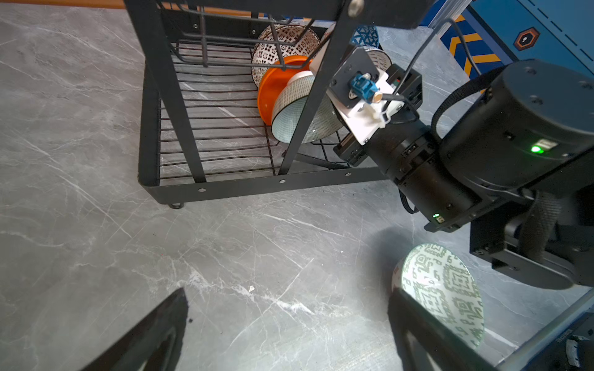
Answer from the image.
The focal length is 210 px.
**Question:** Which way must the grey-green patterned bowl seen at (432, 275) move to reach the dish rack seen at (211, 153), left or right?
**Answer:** left

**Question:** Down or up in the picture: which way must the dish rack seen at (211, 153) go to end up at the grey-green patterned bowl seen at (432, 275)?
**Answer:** down

